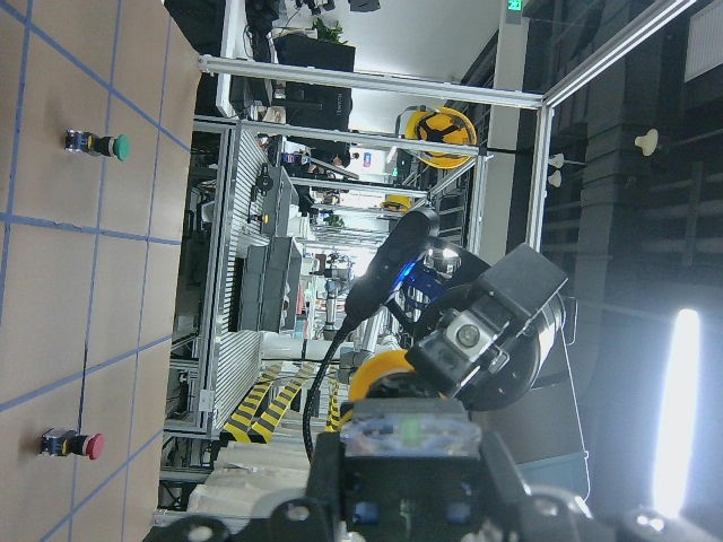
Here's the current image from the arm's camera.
Check if the surface at <6, 58> is closer to camera than the surface at <103, 466>.
Yes.
does the surface at <493, 356> exceed 0.5 m in distance from the camera
No.
Taking 5 m as the threshold, is the surface at <262, 264> beyond it from the camera?
No.
Is it the case that the surface at <244, 44> is closer to the camera than the surface at <156, 289>?
No.
So how far away from us is the surface at <170, 286> in this picture?
1.30 m.
